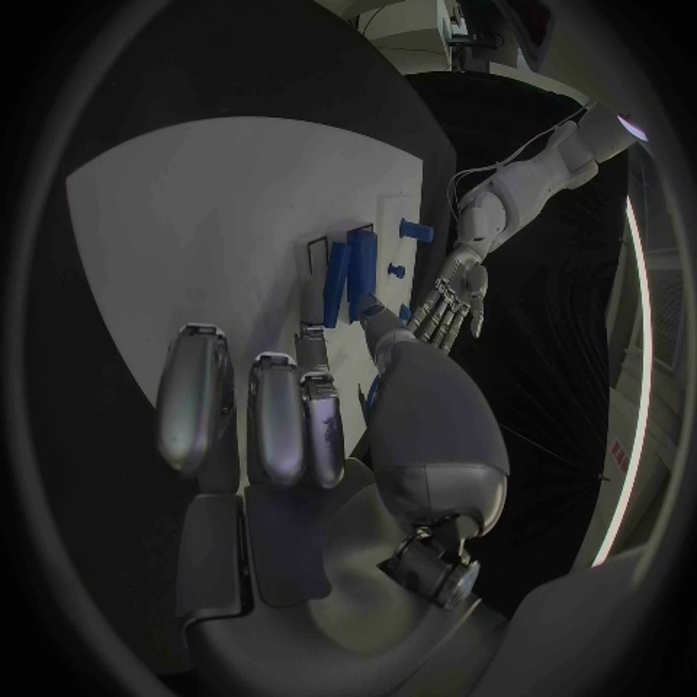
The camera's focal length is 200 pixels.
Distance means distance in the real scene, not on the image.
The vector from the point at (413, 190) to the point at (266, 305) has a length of 28 centimeters.
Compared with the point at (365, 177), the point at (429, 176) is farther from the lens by 15 centimeters.
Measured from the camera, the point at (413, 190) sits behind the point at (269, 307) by 13 centimeters.
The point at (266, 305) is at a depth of 13 centimeters.
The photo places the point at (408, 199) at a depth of 26 centimeters.
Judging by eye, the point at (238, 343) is 12 centimeters from the camera.
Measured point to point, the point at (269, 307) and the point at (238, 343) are 3 centimeters apart.
